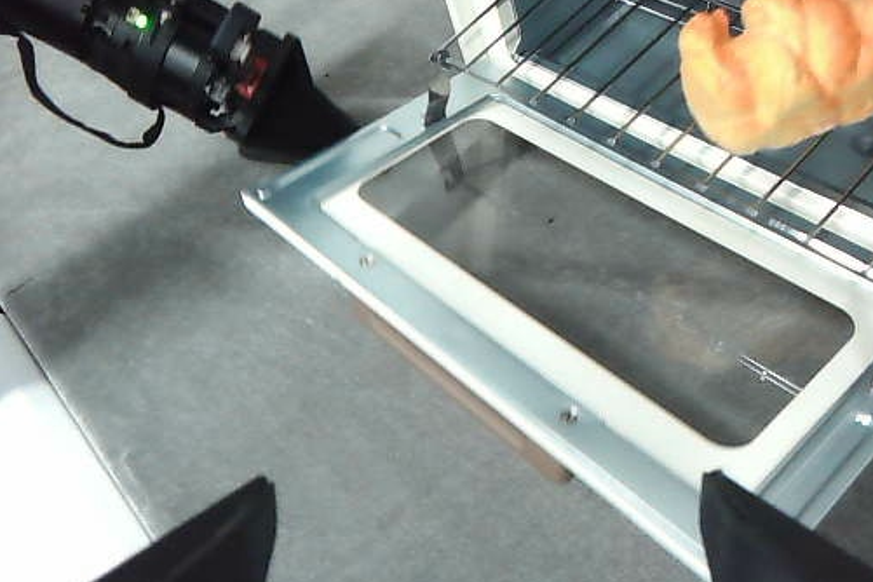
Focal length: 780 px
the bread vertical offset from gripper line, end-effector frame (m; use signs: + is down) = -0.06
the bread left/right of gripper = right
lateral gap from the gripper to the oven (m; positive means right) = 0.09
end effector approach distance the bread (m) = 0.20
